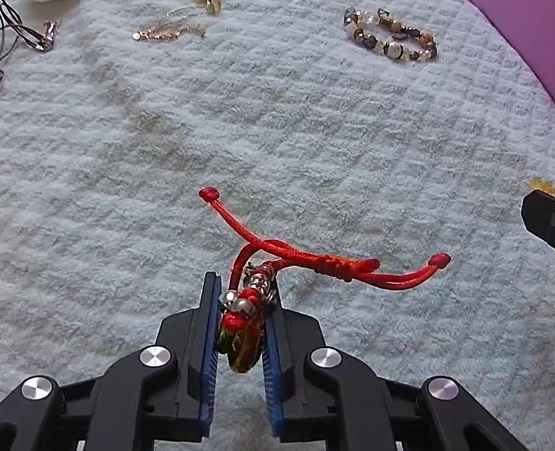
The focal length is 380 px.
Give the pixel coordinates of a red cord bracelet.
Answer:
(288,262)

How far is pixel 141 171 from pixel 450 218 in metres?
0.159

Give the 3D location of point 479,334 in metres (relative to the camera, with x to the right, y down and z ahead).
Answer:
(0.096, 0.053, 0.158)

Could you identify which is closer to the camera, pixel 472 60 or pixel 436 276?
pixel 436 276

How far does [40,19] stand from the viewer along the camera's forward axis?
234mm

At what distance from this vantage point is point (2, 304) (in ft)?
0.449

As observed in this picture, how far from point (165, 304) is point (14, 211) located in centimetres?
9.3

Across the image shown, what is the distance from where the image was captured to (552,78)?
0.243 meters

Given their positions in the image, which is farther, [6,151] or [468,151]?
[468,151]

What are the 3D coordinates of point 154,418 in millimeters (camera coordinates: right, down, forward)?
(-23, 38, 64)

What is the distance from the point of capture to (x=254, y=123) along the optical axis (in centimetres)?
20.1

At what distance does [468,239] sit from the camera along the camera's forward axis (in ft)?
0.594

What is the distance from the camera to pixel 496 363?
0.152 metres

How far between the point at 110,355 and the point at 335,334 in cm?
9.1

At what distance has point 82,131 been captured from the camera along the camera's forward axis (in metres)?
0.184

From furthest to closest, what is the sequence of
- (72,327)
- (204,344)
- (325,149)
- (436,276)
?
(325,149)
(436,276)
(72,327)
(204,344)

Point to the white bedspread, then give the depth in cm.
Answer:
(178, 121), 19.1 cm

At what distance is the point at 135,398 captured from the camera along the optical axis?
0.064m

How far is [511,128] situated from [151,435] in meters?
0.271
